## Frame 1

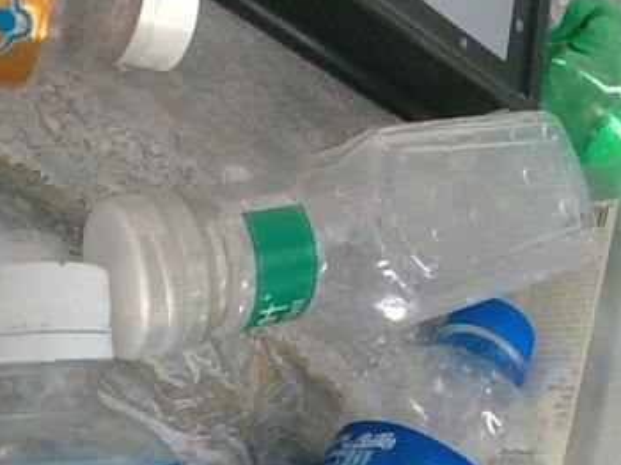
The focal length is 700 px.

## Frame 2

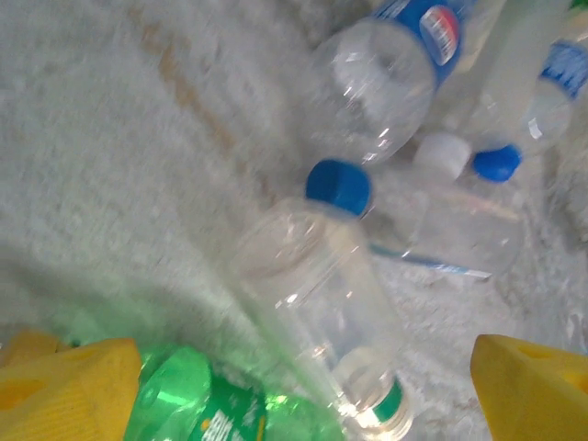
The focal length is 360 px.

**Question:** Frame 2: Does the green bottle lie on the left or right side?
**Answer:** Left

